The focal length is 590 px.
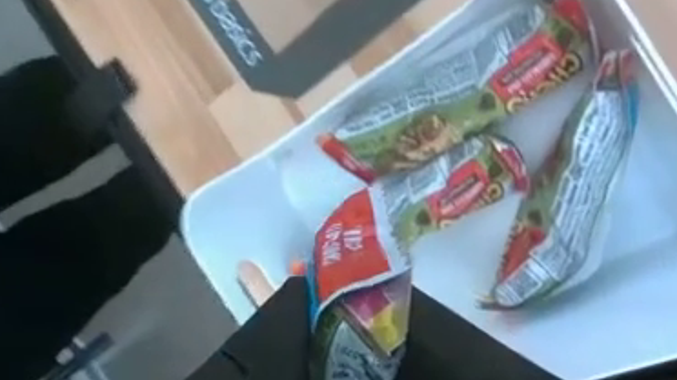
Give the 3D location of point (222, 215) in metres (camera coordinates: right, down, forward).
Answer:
(-0.055, 0.012, 0.274)

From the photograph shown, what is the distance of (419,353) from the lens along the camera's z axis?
0.261 ft

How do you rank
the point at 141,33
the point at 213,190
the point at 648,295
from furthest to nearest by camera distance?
the point at 141,33 → the point at 213,190 → the point at 648,295

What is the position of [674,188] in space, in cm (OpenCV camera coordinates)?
(13.6, -0.1, 25.2)

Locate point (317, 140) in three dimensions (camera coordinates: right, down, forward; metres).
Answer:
(-0.010, -0.022, 0.268)

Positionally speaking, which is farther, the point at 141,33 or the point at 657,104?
the point at 141,33

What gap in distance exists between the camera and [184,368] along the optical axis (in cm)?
174.7

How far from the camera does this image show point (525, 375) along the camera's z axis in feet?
0.228

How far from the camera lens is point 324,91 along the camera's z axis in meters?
0.309

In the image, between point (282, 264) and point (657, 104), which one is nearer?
point (657, 104)

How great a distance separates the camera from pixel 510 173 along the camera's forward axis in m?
0.261

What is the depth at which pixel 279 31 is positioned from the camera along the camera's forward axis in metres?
0.307

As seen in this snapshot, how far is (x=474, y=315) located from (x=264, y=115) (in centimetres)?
15.2

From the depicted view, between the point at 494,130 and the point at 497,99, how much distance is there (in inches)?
0.72

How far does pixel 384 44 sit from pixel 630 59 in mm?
107

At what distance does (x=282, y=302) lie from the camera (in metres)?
0.092

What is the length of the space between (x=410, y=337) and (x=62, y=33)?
0.357 metres

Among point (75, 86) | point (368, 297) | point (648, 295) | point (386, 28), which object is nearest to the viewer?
point (368, 297)

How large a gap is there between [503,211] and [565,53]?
0.077 meters

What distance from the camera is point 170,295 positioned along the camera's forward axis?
1.668 meters

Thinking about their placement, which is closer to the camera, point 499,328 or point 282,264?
point 499,328

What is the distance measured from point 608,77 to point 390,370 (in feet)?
0.630

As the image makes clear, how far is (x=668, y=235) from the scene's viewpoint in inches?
9.89
